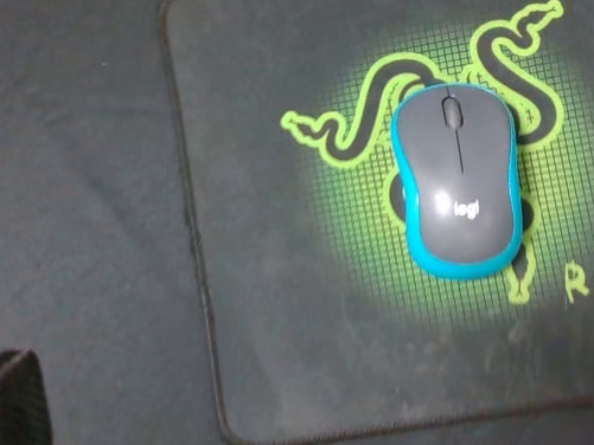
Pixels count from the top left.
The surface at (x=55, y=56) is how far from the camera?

38.8 cm

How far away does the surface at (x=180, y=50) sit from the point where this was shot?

38.2 cm

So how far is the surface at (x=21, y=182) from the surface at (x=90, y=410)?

12.4 cm

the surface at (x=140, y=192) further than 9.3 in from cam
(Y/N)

Y

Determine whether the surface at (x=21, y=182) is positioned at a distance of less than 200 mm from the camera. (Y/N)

N

